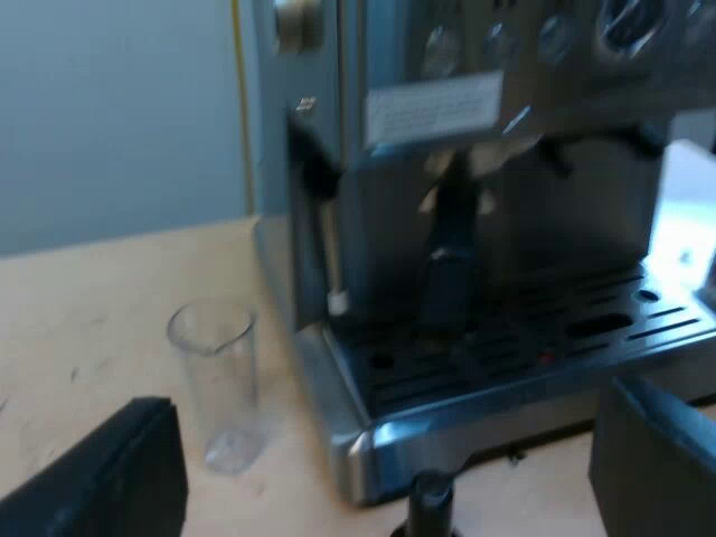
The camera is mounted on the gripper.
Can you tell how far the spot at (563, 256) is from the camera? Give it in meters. Roughly 0.557 m.
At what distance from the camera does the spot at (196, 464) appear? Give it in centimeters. 46.7 cm or so.
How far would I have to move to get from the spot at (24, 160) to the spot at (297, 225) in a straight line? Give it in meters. It's about 0.530 m.
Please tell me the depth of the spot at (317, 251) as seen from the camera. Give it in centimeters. Maybe 47.0 cm.
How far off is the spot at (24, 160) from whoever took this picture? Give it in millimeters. Roughly 828 mm.
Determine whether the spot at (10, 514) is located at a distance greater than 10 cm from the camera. Nope
